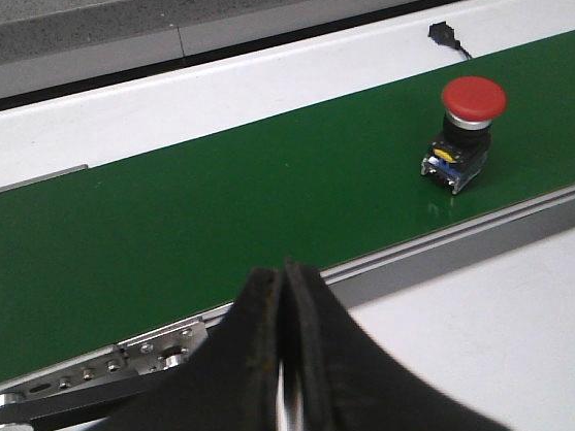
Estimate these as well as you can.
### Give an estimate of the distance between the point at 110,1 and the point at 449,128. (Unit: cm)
The vector from the point at 110,1 to the point at 449,128 has a length of 35.0 cm.

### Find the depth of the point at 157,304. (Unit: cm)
From the lens, the point at 157,304 is about 32.0 cm away.

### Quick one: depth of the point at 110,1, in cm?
In camera coordinates, the point at 110,1 has a depth of 47.9 cm.

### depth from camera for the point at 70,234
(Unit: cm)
The camera is separated from the point at 70,234 by 35.3 cm.

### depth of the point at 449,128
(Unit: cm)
The point at 449,128 is at a depth of 32.2 cm.

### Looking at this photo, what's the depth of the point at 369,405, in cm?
The camera sees the point at 369,405 at a depth of 6.3 cm.

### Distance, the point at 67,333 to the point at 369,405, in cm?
The Euclidean distance from the point at 67,333 to the point at 369,405 measures 28.9 cm.

